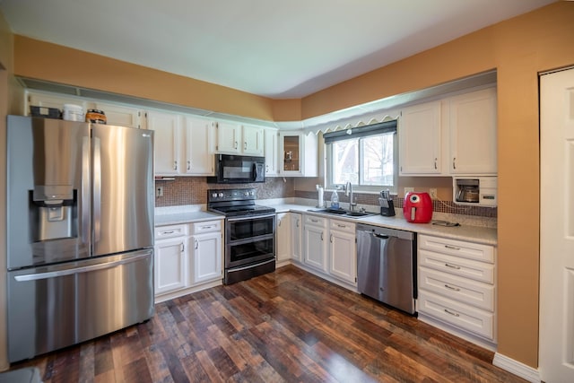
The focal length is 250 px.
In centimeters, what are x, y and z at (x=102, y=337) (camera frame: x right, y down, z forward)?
(-165, 131, 221)

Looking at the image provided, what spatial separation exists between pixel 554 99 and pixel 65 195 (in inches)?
143

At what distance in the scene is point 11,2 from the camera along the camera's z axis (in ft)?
5.64

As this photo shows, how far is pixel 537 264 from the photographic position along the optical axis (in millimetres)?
1713

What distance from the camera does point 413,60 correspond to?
2400mm

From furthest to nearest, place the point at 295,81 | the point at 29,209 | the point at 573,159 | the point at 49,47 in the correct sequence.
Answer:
the point at 295,81 → the point at 49,47 → the point at 29,209 → the point at 573,159

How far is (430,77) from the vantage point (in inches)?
89.5

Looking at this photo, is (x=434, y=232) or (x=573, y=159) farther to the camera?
(x=434, y=232)

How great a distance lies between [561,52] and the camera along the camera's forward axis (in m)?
1.60

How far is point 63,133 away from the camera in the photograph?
1.97 metres

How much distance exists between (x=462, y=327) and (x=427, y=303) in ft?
1.00

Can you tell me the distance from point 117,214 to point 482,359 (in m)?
3.24

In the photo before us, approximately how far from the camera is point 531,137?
1.73 metres

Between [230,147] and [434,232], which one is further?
[230,147]

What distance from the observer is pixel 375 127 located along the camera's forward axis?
339 cm

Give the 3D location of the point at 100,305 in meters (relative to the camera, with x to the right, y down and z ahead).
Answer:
(-1.62, 0.99, 2.15)

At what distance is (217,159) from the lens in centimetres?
342

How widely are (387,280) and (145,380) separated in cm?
228

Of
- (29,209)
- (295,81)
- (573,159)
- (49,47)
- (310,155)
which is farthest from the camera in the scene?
(310,155)

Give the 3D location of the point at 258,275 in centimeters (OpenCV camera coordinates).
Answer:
(-40, 120, 350)

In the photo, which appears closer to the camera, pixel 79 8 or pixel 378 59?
pixel 79 8

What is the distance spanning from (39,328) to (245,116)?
2.94m

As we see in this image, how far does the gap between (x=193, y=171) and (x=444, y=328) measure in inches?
127
